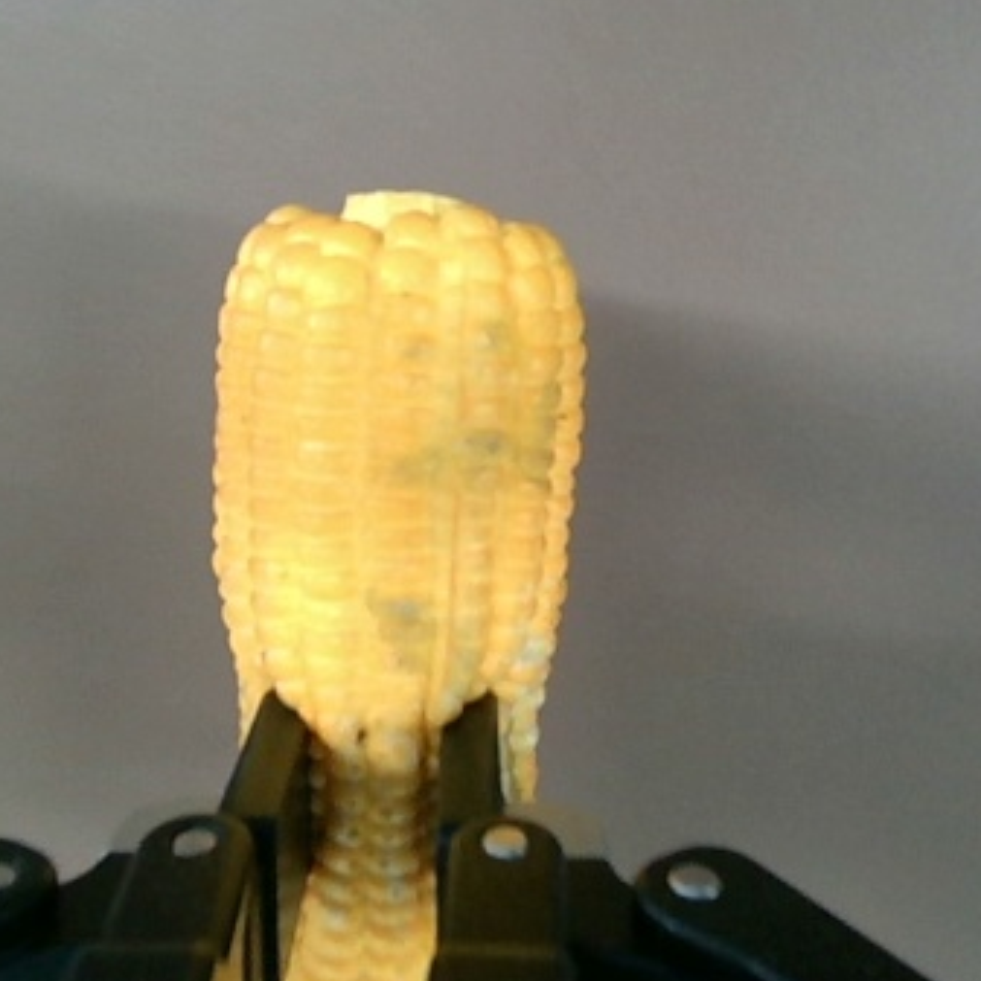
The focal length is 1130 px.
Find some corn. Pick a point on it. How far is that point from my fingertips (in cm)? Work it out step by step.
Where the fingertips would meet: pixel (384, 764), depth ≈ 16.4 cm
Corn: pixel (403, 350), depth ≈ 13.8 cm
Ahead = object depth - fingertip depth = 13.8 - 16.4 = -2.6 cm
Right of the fingertips ≈ 0.4 cm
Down from the fingertips ≈ -6.0 cm
Distance = √(ahead² + right² + down²) = √((-2.6)² + 0.4² + (-6.0)²) = 6.6 cm
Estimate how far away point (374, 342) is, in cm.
13.7
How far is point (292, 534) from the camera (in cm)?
14.0
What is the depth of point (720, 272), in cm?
26.4
